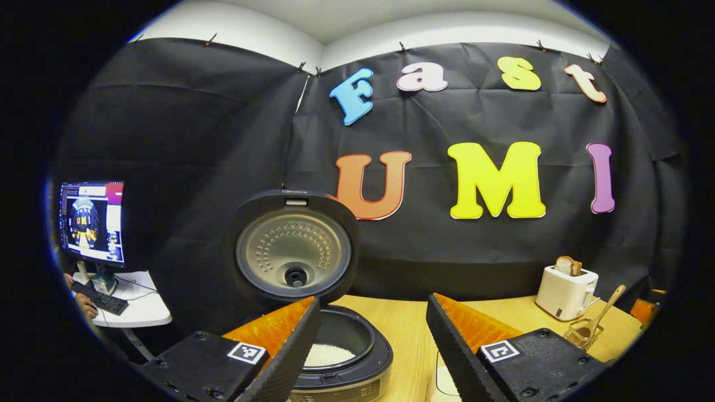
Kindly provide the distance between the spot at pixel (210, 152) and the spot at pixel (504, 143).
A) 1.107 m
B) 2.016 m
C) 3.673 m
A
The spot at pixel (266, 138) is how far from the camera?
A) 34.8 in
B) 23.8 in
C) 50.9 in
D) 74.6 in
A
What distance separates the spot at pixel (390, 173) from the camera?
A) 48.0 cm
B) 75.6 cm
B
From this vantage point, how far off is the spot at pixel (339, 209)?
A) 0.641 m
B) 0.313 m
B
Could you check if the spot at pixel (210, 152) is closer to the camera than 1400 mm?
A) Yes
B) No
A
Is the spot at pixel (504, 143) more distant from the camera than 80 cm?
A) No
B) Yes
A
